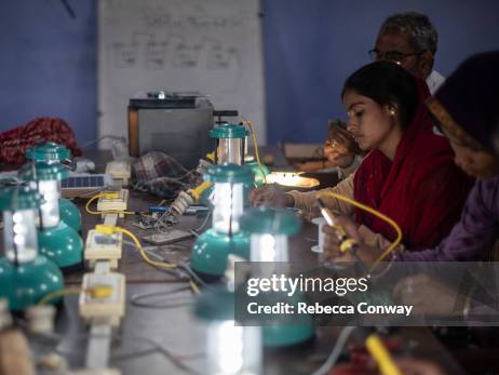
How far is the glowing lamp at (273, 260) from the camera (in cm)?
135.9
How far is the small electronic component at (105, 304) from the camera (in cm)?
144.6
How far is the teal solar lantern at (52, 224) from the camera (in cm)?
177.9
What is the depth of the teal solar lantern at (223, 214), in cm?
169.9
